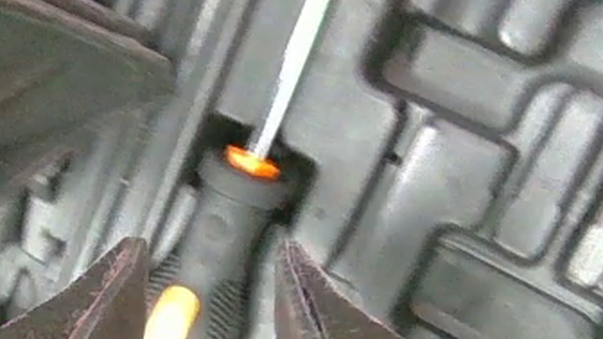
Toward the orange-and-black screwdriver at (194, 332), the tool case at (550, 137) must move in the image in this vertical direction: down.
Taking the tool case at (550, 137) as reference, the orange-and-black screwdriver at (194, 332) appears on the left side in the photo.
